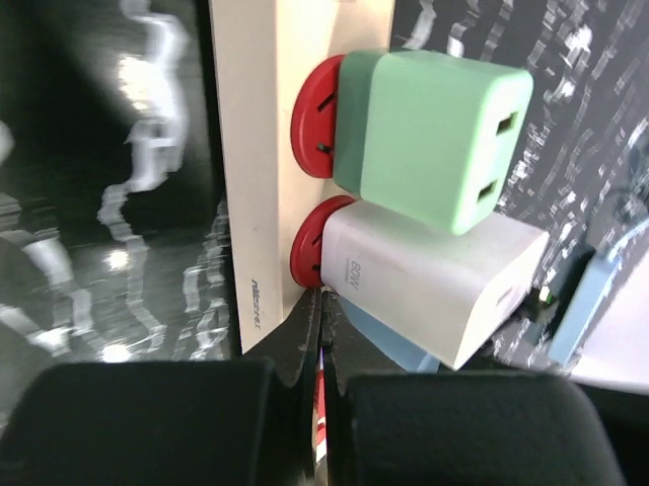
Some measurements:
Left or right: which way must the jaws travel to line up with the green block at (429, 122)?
Right
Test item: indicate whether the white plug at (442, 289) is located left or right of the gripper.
Right
